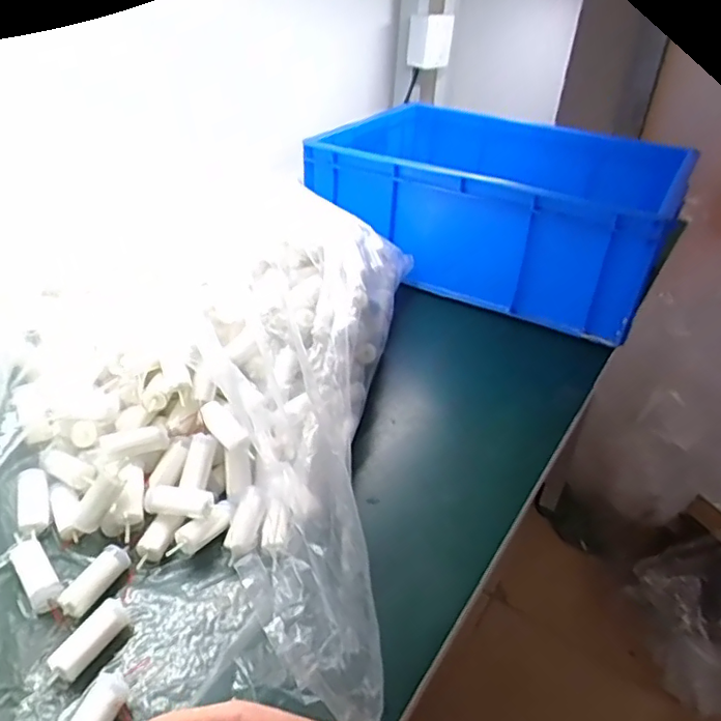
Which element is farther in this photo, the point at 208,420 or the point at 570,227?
the point at 570,227

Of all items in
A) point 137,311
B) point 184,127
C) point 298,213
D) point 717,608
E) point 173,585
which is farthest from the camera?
point 184,127

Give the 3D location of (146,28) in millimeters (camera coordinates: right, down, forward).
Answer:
(-490, -761, 1364)

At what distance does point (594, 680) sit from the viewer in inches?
46.04

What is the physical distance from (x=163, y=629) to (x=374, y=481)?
20.5 cm

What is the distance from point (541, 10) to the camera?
45.18 inches

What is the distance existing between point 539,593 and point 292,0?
1.350 meters

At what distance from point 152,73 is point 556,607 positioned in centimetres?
151.1

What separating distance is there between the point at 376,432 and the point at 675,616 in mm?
954

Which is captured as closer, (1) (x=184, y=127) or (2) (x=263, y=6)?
(2) (x=263, y=6)

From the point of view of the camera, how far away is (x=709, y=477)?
1.291m

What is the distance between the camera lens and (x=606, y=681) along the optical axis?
1.160 meters

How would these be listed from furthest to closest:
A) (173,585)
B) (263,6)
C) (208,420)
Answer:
(263,6), (208,420), (173,585)

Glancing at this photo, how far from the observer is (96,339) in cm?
53.7

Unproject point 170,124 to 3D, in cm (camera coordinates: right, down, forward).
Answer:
(-47.3, -58.6, 148.0)

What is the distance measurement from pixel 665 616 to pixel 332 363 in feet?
3.489

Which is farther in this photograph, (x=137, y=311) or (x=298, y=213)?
(x=298, y=213)

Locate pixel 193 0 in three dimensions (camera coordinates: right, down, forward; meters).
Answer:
(-0.369, -0.794, 1.313)

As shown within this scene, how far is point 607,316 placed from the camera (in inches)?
27.74

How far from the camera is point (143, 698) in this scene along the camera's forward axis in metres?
0.359

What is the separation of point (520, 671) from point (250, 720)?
1116 millimetres

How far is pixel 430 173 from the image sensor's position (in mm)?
724

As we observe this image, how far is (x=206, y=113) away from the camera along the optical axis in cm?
145.5
